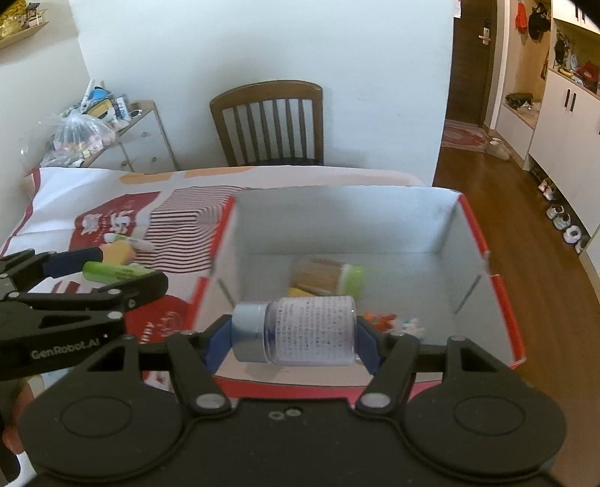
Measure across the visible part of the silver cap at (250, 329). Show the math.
Actual span ≈ 2.9 cm
Edge pixels: (249, 362), (251, 302)
Apparent span = √((251 − 249)² + (362 − 302)²) = 60 px
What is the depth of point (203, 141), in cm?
119.5
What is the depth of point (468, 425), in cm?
4.2
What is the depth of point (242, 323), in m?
0.124
